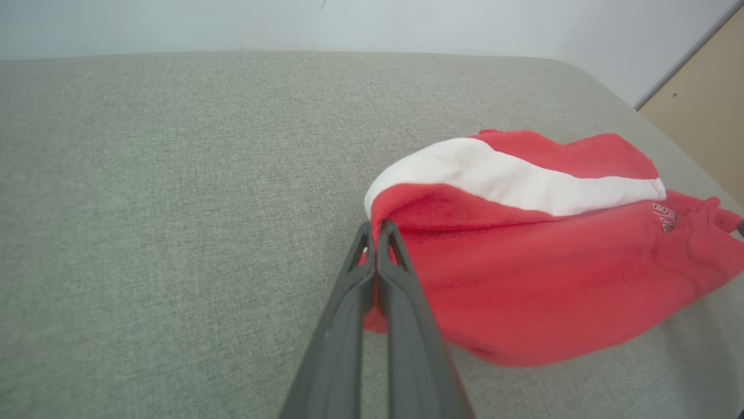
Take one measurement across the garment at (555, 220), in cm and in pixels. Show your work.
Real size ≈ 16.6 cm
Edge pixels: (532, 132), (589, 351)
Apparent size = √((589 - 532)² + (351 - 132)²) = 226 px
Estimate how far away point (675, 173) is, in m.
0.325
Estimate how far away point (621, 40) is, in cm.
71.5
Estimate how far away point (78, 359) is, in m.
0.115
